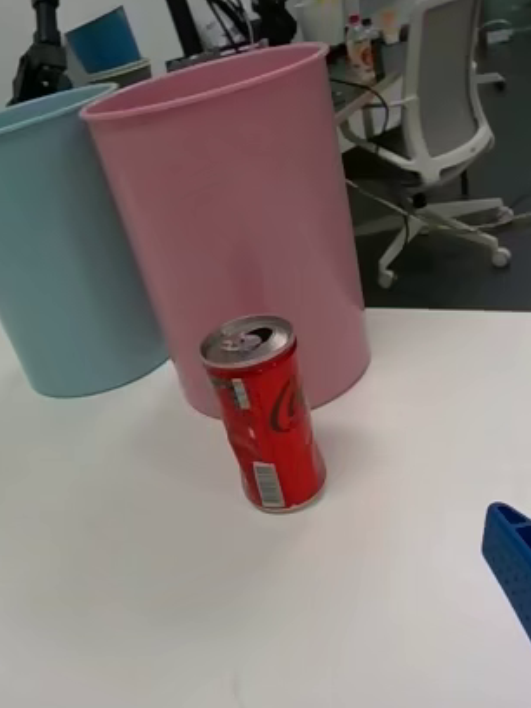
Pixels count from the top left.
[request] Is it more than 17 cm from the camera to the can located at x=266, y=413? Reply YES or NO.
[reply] YES
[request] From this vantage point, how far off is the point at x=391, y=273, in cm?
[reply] Approx. 255.7 cm
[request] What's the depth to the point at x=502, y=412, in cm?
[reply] Approx. 43.2 cm
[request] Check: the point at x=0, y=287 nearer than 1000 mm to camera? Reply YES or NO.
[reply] YES
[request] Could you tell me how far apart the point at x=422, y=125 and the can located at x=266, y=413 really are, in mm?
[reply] Approx. 2150 mm
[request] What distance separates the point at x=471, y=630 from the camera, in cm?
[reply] Approx. 30.6 cm
